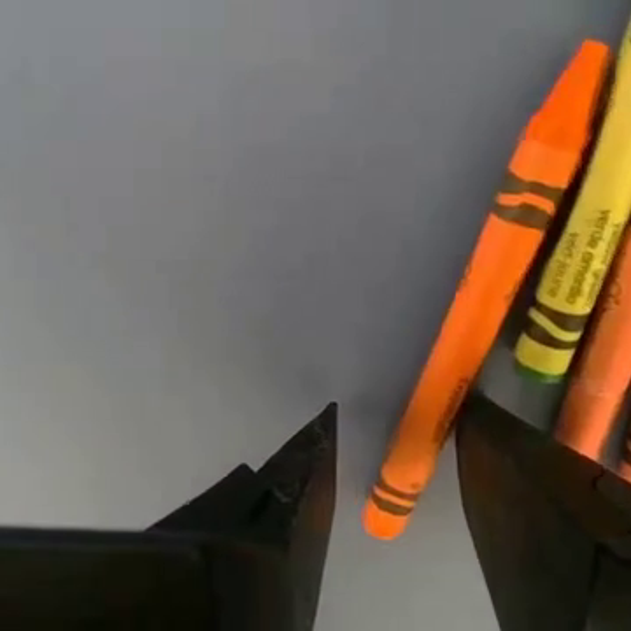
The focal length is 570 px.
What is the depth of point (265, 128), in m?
0.086
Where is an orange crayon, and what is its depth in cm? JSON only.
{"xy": [545, 160], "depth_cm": 8.1}
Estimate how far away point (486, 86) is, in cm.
8.0
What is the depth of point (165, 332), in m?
0.105
